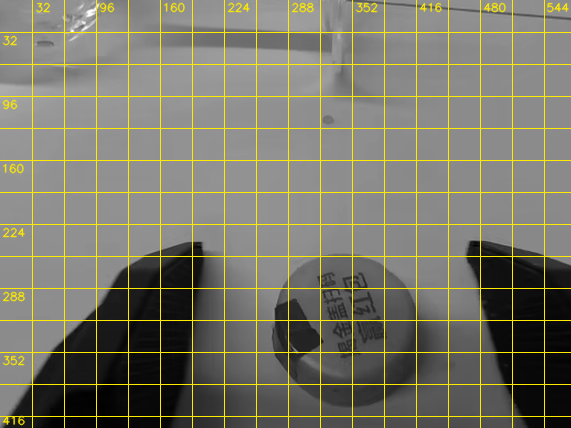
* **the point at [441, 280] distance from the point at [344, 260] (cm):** 2.7
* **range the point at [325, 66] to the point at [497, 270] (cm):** 10.5
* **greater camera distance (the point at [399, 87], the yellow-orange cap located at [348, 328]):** point at [399, 87]
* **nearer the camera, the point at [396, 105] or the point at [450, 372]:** point at [450, 372]
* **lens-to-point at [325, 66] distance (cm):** 16.1
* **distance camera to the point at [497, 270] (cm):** 8.4
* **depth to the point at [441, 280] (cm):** 10.5
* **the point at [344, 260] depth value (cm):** 9.6
